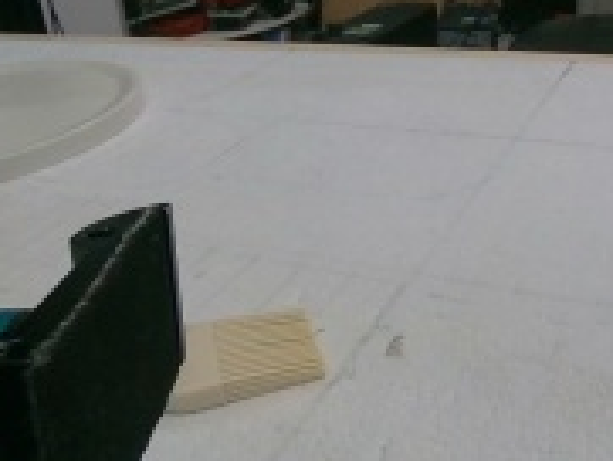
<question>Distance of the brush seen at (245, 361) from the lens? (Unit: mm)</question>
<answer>210</answer>
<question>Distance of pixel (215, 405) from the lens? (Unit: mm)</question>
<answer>202</answer>
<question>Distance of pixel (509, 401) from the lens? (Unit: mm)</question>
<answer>189</answer>
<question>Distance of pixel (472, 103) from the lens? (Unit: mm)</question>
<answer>393</answer>
